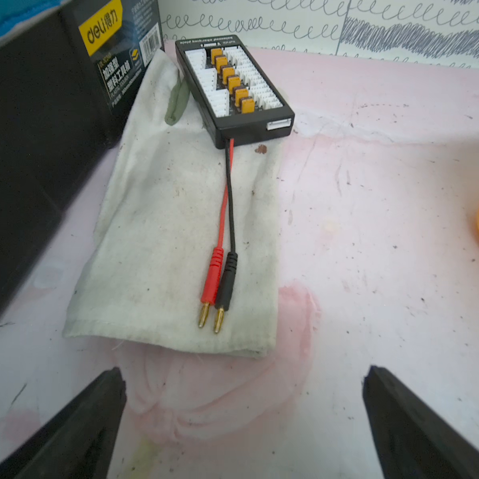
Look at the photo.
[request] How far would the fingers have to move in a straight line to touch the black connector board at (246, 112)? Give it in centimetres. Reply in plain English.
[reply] Distance from the fingertips to the black connector board: 18.7 cm.
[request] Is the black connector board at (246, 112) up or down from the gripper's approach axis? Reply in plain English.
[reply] It's up in the gripper's frame.
